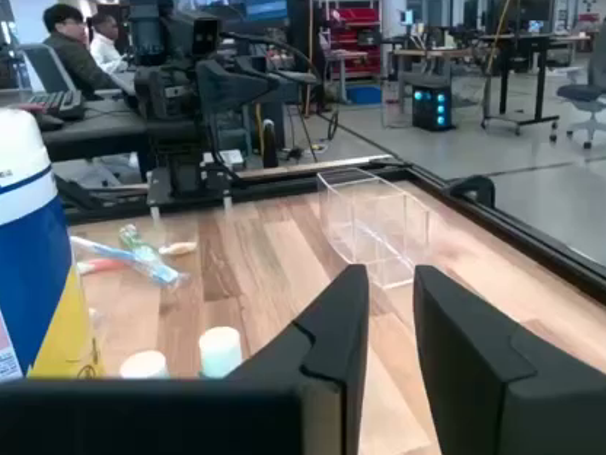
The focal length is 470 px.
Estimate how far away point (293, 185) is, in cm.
79.2
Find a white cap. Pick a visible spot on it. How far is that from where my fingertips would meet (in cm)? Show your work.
Where the fingertips would meet: at (391, 283), depth: about 10.9 cm
White cap: at (146, 363), depth: about 24.5 cm
Forward = object depth - fingertip depth = 24.5 - 10.9 = 13.6 cm
Right of the fingertips: about -11.5 cm
Down from the fingertips: about 6.6 cm
Distance = sqrt(forward^2 + right^2 + down^2) = sqrt(13.6^2 + (-11.5)^2 + 6.6^2) = 19.0 cm
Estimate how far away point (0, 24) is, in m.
4.554
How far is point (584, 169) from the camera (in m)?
3.707
